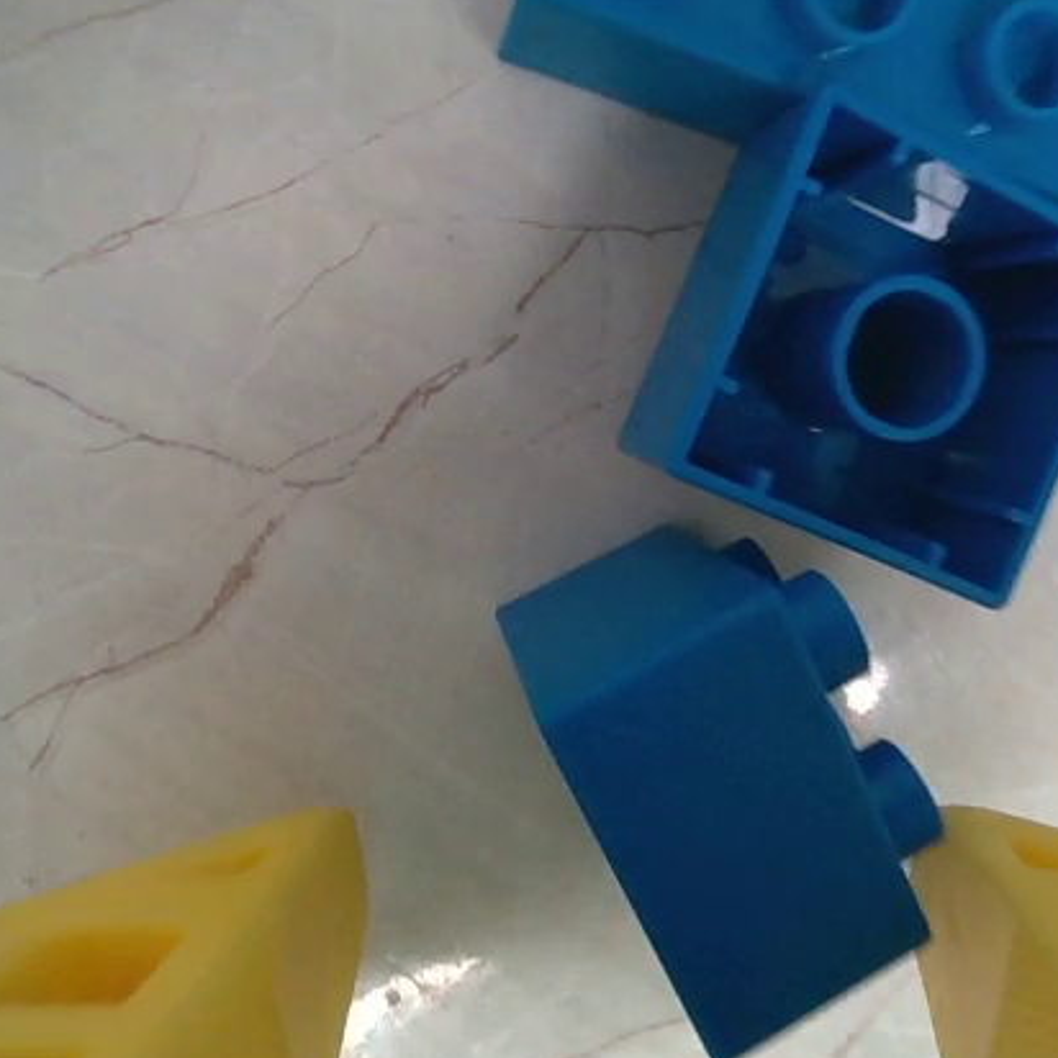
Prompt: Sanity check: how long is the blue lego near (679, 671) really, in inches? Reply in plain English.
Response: The true length of the blue lego near (679, 671), not its pixel size, is 1.6 in.

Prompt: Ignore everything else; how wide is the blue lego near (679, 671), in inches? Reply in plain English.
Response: The estimated width of the blue lego near (679, 671) is 0.7 in.

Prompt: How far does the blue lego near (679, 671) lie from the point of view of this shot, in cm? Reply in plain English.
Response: The camera is separated from the blue lego near (679, 671) by 6.9 cm.

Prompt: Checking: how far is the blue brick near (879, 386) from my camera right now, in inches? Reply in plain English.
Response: The blue brick near (879, 386) lies at roughly 3.5 in from the camera.

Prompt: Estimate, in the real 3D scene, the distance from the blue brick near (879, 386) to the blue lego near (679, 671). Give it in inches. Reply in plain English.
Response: The real-world distance between the blue brick near (879, 386) and the blue lego near (679, 671) is approximately 1.4 in.

